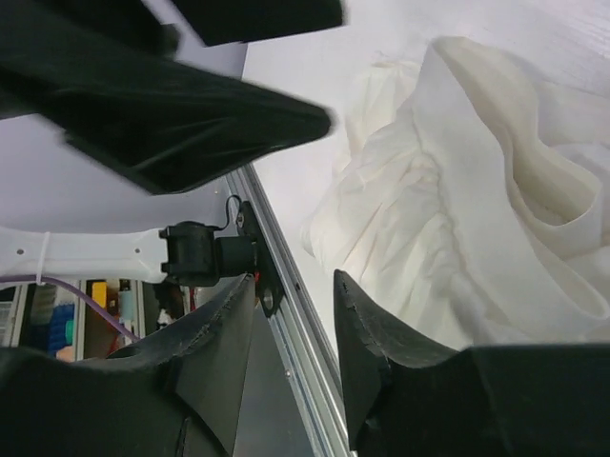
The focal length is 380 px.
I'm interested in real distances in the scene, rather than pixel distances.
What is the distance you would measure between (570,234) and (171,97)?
0.18 meters

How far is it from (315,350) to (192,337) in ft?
1.24

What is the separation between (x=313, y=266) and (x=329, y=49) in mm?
235

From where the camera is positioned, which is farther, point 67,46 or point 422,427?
point 67,46

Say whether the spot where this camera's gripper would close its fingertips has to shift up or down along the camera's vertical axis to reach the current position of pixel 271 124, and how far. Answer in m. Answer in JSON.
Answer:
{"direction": "up", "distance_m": 0.058}

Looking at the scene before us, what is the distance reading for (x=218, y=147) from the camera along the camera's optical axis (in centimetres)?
15.3

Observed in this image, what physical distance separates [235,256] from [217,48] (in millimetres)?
359

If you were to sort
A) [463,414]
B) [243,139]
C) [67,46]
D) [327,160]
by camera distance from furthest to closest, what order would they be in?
[327,160]
[243,139]
[67,46]
[463,414]

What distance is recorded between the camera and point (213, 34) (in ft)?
0.60

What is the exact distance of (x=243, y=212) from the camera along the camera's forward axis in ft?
2.10

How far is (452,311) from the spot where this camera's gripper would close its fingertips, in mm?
143

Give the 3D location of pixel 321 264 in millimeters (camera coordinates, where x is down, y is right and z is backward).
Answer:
(36, 17, -414)

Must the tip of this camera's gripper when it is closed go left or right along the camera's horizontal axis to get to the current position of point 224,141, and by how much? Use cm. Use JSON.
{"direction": "left", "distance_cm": 2.7}

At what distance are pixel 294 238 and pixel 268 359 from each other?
20.7cm

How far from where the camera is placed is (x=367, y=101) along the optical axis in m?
0.34

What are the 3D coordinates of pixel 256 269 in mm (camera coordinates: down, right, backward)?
(59, -75, -583)

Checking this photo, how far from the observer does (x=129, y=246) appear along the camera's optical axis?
0.47 m

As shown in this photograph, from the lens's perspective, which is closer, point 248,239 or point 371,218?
point 371,218

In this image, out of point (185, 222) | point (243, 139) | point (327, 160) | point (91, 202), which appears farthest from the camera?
point (91, 202)

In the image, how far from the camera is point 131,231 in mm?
839

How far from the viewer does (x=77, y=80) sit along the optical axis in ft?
0.36

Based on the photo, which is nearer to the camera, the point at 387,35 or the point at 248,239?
the point at 387,35

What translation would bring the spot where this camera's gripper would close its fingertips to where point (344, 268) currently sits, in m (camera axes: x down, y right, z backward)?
(0.018, 0.042, -0.220)

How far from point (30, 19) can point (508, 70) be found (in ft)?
0.73

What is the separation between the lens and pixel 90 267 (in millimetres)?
442

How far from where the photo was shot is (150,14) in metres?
0.15

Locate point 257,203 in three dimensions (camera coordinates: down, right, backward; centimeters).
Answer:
(-4.4, -7.7, -61.1)
